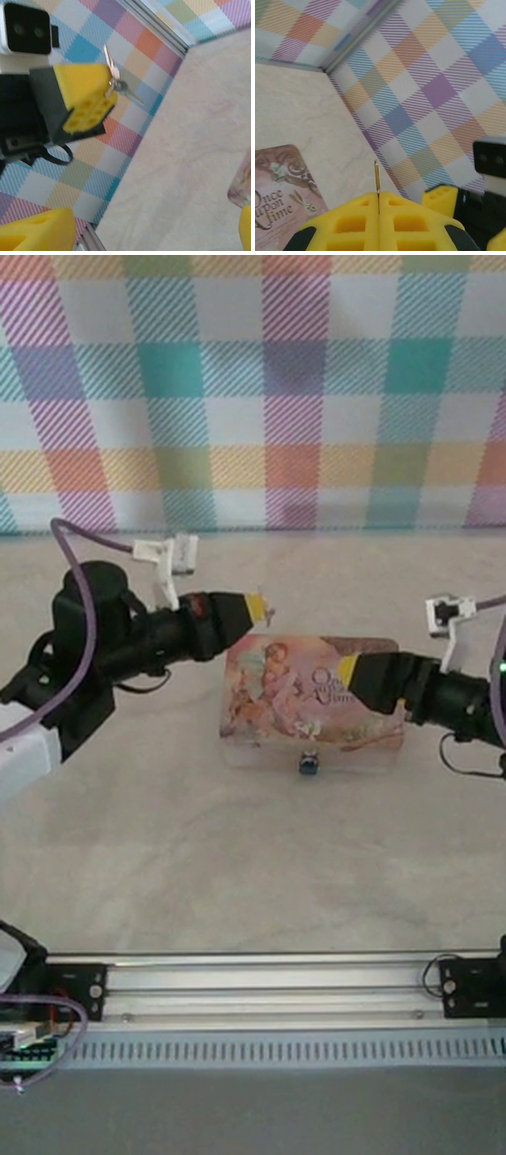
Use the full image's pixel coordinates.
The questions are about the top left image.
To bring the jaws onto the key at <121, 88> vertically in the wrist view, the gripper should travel two centimetres up.
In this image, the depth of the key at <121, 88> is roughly eighteen centimetres.
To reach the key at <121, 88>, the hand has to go left.
